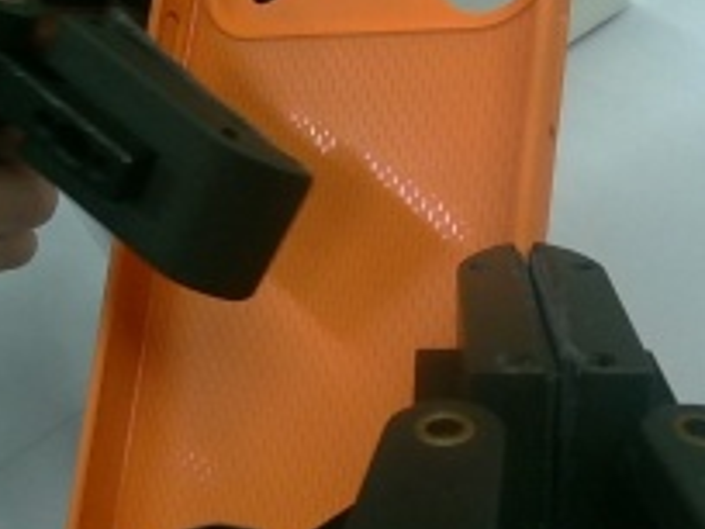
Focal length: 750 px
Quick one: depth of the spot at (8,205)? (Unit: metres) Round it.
0.21
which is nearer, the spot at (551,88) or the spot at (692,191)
spot at (551,88)
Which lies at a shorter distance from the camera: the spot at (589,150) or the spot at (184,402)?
spot at (184,402)
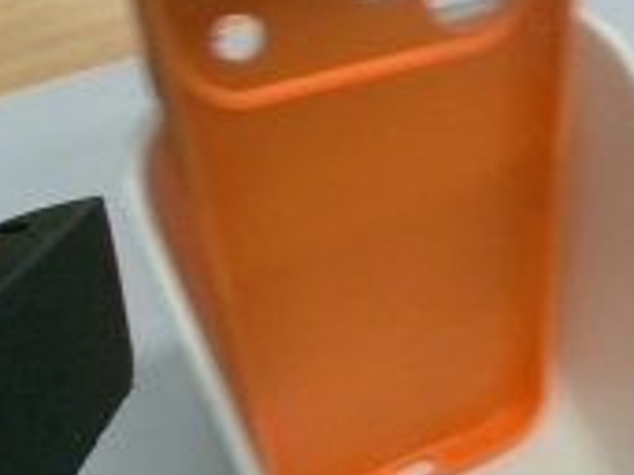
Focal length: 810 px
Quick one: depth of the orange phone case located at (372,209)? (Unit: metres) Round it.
0.16
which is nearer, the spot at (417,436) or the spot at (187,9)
spot at (187,9)
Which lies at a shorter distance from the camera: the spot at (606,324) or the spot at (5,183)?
spot at (606,324)
